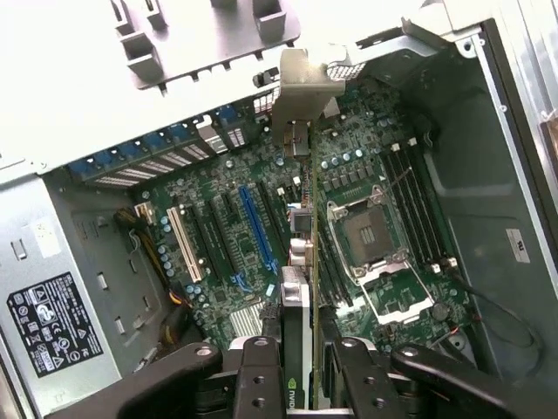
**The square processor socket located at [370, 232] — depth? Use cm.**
Around 39.3 centimeters.

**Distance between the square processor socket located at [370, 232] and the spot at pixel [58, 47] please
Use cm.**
Around 42.1 centimeters.

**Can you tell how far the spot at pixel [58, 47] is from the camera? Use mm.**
Around 396 millimeters.

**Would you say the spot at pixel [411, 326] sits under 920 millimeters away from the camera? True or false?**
True.

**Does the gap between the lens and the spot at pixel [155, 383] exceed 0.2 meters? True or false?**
False.

